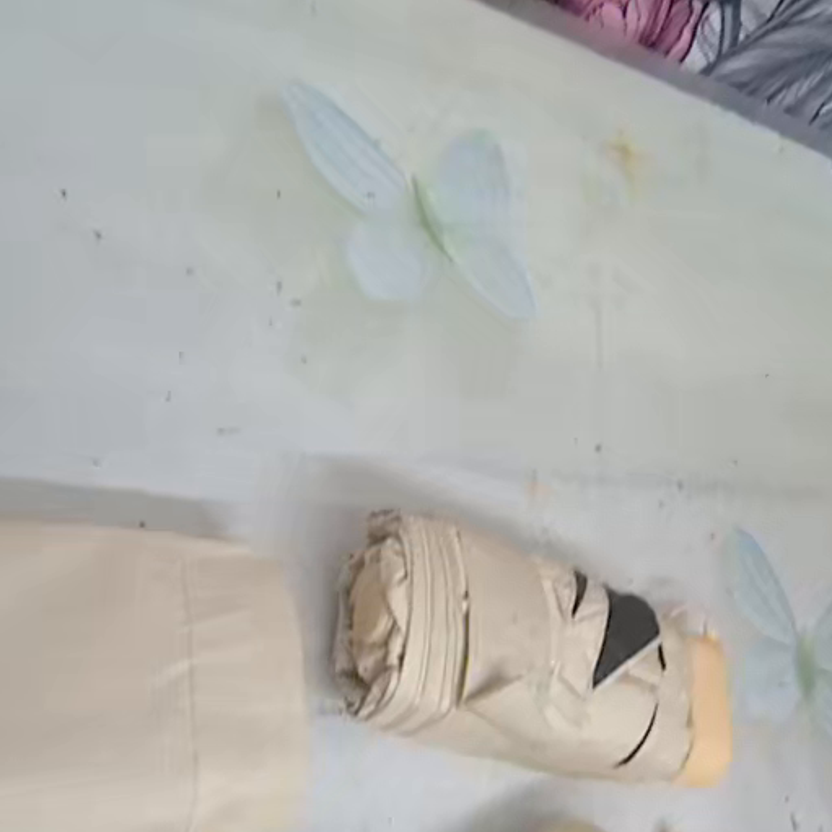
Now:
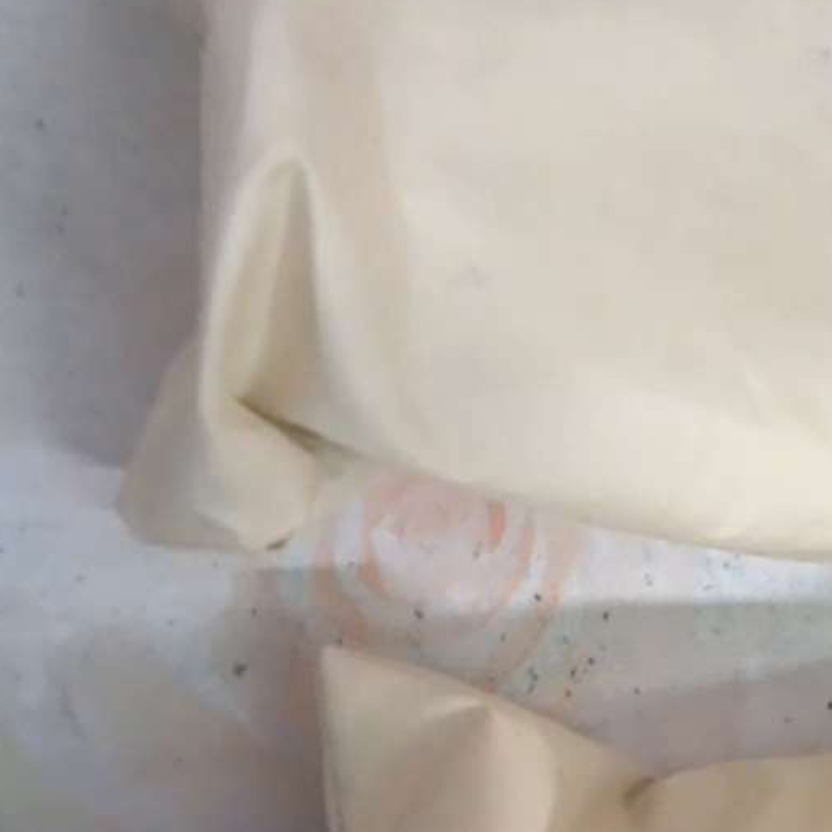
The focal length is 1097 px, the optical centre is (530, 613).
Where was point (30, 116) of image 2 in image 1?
out of view
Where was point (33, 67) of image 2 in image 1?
out of view
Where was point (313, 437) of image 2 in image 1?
out of view
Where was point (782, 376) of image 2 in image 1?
out of view
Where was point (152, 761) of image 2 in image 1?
out of view
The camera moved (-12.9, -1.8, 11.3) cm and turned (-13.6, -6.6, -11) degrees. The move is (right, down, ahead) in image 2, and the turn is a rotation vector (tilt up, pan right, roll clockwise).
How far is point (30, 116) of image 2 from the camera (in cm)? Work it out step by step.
Same point in image 1: out of view, so can't triangulate
Depth by eye ≈ 10.5 cm
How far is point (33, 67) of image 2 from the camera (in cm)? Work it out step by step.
Same point in image 1: out of view, so can't triangulate
Depth by eye ≈ 10.5 cm
